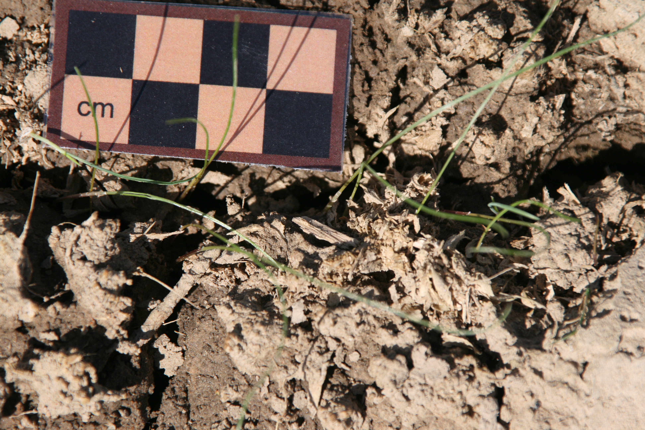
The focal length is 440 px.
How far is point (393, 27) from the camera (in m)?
0.066
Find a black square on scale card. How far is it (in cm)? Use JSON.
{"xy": [297, 124], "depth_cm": 6.6}
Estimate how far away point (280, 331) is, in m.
0.056
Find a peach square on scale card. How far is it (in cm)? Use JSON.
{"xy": [104, 107], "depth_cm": 6.6}
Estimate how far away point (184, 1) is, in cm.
6.7
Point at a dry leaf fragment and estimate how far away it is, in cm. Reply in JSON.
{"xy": [325, 232], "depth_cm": 5.9}
